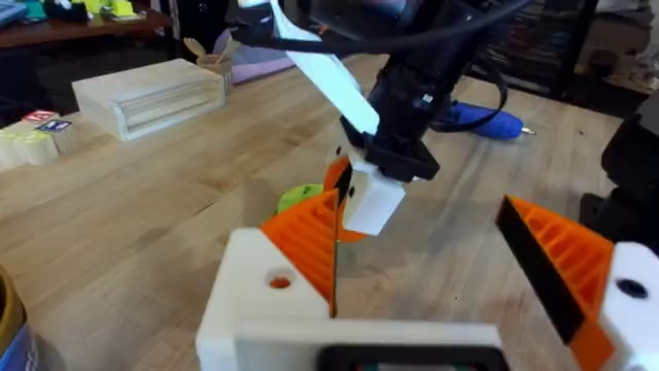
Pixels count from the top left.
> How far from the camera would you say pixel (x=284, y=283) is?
0.110 m
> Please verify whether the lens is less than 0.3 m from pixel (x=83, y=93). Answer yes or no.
no
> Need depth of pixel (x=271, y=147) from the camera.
0.560 m
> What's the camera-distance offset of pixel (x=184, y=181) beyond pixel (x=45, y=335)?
0.178 m
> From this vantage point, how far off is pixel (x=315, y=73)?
0.268 m
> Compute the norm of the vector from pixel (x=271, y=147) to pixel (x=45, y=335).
0.347 m
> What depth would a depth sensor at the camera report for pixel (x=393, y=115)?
0.291 m
